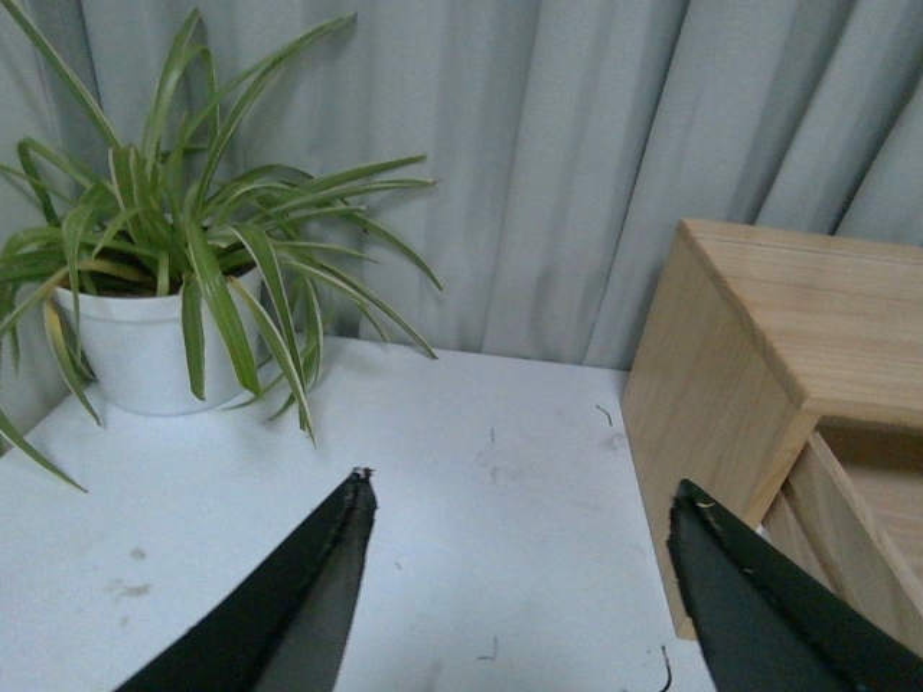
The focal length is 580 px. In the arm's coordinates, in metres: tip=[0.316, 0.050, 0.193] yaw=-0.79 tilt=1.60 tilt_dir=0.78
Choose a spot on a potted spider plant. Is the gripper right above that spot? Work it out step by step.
Potted spider plant: at (157, 287)
Going straight down, the gripper lands: below the picture
Gap right in the picture: about -0.226 m
Gap up in the picture: about 0.326 m
Picture right, in the arm's axes = (cos(yaw), sin(yaw)) = (cos(-0.79), sin(-0.79)) = (0.704, -0.710)
Picture up, in the arm's axes = (-sin(yaw), cos(yaw)) = (0.710, 0.704)
Move = gap right * picture right + gap up * picture up = -0.226 * (0.704, -0.710) + 0.326 * (0.710, 0.704) = (0.072, 0.390) m
Goal = tip + move = (0.316, 0.050) + (0.072, 0.390) = (0.388, 0.440) m
Distance to move = sqrt(0.072^2 + 0.390^2) = 0.397 m
Lined up (within 0.02 m)? 0.397 >= 0.02, so no
